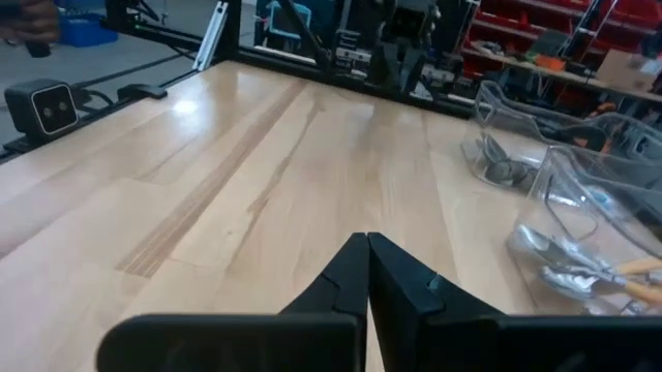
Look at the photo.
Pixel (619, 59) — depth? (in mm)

2448 millimetres, roughly.

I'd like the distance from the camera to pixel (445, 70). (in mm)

Roughly 471 millimetres.

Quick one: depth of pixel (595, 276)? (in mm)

Roughly 329 millimetres from the viewpoint.

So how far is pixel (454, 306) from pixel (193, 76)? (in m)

They're about 0.622 metres apart.

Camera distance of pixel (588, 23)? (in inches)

Close to 137.3 inches.

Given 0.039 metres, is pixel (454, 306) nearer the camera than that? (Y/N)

N

